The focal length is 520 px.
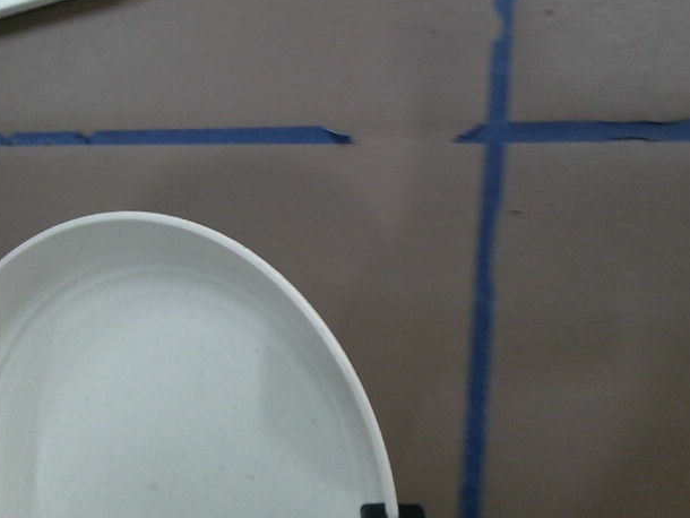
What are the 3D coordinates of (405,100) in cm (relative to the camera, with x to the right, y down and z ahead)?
(3.1, -8.1, 26.6)

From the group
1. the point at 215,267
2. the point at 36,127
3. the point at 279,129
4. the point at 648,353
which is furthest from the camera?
the point at 36,127

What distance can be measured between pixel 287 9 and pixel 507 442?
0.26 meters

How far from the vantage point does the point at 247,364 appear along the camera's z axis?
189 mm

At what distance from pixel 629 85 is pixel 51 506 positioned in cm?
30.8

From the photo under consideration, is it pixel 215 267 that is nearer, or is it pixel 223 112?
pixel 215 267

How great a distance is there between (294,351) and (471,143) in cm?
13.8

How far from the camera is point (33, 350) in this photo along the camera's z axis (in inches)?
8.48

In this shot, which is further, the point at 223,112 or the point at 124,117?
the point at 124,117

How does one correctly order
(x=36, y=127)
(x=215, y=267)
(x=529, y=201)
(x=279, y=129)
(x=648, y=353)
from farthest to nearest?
(x=36, y=127) > (x=279, y=129) > (x=529, y=201) > (x=648, y=353) > (x=215, y=267)

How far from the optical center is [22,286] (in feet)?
0.67

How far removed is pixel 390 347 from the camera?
0.26 metres

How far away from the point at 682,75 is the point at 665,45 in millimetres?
15

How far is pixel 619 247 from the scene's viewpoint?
0.749 feet

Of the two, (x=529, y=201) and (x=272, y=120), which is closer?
(x=529, y=201)

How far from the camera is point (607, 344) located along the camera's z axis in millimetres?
226

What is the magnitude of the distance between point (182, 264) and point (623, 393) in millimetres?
188

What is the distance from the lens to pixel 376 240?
266mm

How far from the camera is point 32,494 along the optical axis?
22.1cm

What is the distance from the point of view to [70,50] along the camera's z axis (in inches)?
14.01

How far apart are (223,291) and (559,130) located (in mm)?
168

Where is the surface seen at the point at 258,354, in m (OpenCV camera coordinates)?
(-0.031, 0.034, 0.188)

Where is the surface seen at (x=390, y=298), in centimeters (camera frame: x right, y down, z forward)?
(2.3, 1.9, 26.1)
